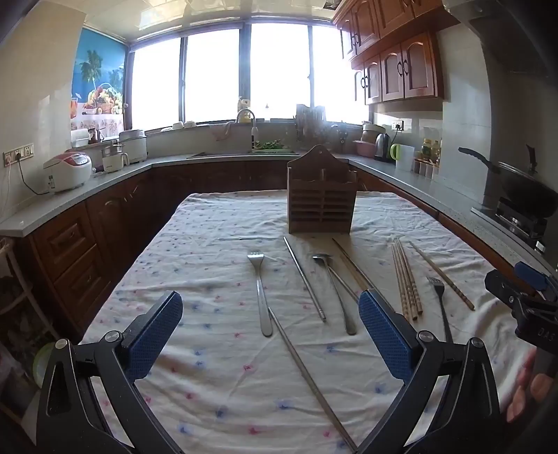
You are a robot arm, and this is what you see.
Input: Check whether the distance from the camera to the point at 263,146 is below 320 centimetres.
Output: Yes
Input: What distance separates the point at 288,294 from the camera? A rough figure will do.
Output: 29 centimetres
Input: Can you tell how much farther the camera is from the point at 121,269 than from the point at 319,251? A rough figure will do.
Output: 64 centimetres
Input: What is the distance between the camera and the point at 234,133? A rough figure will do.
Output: 179 centimetres
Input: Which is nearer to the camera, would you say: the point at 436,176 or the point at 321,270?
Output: The point at 321,270
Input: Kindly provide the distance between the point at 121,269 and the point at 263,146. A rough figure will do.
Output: 127 centimetres
